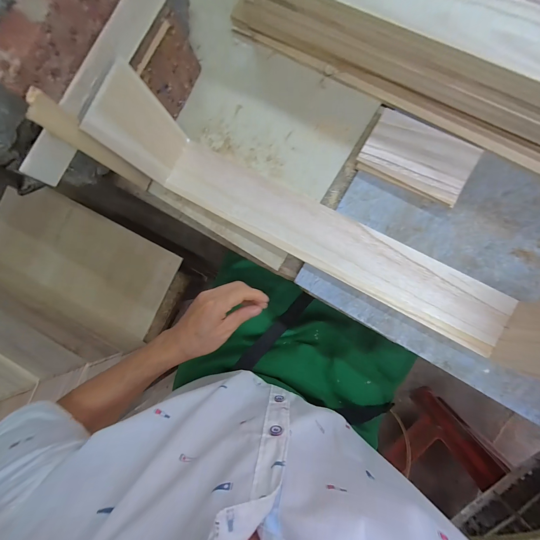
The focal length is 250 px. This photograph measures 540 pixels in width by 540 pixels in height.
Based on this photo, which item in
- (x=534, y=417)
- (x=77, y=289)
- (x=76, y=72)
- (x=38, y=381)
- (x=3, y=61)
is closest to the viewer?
(x=3, y=61)

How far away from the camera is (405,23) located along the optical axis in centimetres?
29.5

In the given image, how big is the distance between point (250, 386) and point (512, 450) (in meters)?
1.196

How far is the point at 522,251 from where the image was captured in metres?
0.354

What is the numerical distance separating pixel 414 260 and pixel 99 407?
0.448 meters

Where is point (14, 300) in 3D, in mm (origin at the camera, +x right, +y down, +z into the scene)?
(-594, 71, 588)

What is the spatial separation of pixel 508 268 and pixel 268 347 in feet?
1.228

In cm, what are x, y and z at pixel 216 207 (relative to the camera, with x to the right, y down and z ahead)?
(-8.7, -10.1, 41.0)

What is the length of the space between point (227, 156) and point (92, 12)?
0.208 metres

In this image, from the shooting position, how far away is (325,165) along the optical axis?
401mm

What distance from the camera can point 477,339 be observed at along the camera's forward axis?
1.146ft

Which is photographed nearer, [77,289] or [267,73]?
[267,73]

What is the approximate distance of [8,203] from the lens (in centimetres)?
76.9

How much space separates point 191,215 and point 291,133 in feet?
0.694

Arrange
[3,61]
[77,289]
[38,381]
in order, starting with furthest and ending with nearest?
[77,289] → [38,381] → [3,61]

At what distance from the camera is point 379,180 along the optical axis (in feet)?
1.262

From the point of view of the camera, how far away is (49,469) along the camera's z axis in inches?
7.84

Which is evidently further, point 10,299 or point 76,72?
point 10,299

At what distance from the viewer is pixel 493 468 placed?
654mm

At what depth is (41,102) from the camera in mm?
239

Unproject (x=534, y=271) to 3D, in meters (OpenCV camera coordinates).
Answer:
(0.368, 0.003, 0.351)

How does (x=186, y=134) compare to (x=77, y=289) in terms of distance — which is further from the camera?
(x=77, y=289)

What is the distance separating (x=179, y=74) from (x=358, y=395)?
0.595 m
